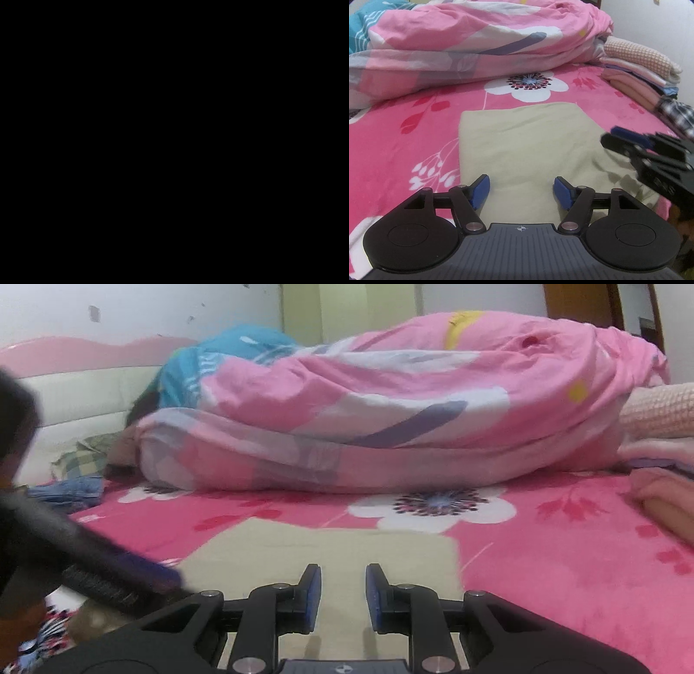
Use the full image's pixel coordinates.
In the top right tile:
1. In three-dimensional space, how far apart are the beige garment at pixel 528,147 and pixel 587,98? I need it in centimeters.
29.3
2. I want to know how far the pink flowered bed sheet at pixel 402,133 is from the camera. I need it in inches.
9.7
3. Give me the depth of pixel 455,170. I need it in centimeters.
20.0
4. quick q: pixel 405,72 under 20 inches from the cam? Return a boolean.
True
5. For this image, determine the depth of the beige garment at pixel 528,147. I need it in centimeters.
19.9
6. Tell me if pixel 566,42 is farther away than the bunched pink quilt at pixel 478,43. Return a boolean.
True
